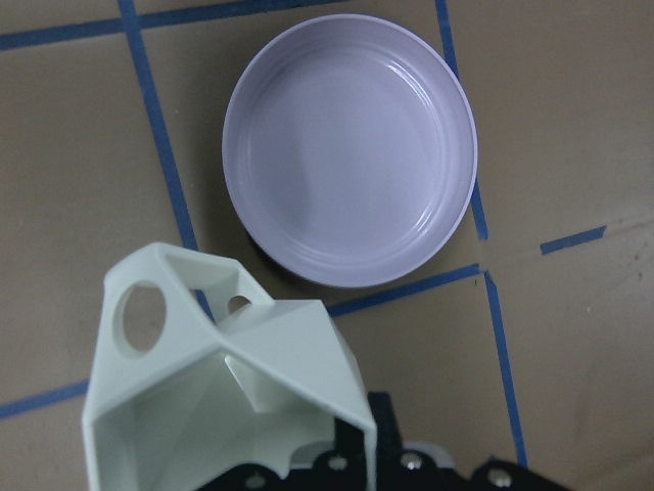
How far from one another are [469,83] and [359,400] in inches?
13.01

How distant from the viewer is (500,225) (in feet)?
1.37

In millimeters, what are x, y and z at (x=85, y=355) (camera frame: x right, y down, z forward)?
(-176, 79, 338)

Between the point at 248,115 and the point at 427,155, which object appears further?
the point at 427,155

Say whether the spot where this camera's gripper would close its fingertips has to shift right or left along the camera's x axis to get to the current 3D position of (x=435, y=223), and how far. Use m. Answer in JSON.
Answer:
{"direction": "right", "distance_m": 0.073}

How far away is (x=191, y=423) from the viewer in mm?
185

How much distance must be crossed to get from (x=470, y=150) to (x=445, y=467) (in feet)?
0.99

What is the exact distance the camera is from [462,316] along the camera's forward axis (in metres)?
0.41

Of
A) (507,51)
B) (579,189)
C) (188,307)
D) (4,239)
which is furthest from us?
(579,189)

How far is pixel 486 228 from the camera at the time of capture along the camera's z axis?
414 mm

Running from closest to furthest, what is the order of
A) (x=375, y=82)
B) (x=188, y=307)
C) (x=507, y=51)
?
(x=188, y=307)
(x=375, y=82)
(x=507, y=51)

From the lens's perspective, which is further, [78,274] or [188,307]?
[78,274]

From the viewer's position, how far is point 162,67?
334 mm

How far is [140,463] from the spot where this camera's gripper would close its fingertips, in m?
0.08

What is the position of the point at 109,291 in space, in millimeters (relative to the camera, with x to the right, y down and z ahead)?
(-86, 18, 183)

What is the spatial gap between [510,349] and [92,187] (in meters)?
0.37

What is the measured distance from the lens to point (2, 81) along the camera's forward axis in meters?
0.31

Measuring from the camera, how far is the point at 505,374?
0.43 meters

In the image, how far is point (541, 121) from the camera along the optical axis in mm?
418

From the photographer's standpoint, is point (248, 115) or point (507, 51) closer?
point (248, 115)

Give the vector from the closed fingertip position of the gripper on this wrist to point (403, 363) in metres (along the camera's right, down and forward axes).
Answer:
(0.049, 0.043, 0.244)

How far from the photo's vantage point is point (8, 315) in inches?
12.73

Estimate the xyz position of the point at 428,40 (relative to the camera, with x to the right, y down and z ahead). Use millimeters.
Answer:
(79, -166, 385)

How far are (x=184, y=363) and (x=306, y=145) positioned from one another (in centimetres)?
24.3

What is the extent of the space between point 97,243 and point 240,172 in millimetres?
113

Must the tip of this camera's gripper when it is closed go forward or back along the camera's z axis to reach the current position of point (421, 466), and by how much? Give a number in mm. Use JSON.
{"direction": "back", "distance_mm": 50}

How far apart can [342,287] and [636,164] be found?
1.018ft
